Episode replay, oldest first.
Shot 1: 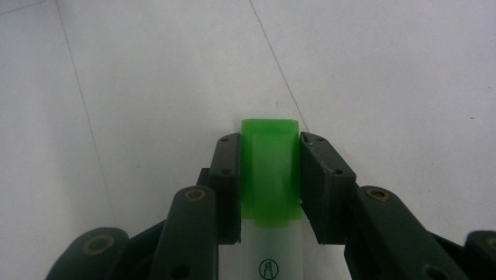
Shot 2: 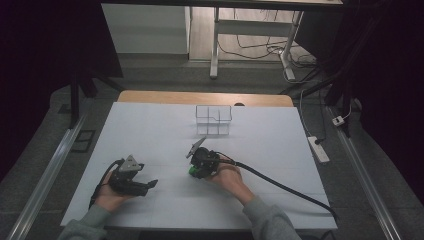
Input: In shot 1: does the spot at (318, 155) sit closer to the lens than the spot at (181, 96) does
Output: Yep.
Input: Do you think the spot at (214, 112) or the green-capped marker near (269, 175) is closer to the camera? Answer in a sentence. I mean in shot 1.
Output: The nearer one is the green-capped marker near (269, 175).
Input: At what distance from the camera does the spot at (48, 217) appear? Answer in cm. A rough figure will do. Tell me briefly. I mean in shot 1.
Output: Approximately 11 centimetres.
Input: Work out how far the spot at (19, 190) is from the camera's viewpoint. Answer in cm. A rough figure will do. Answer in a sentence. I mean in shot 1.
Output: The depth is 11 centimetres.
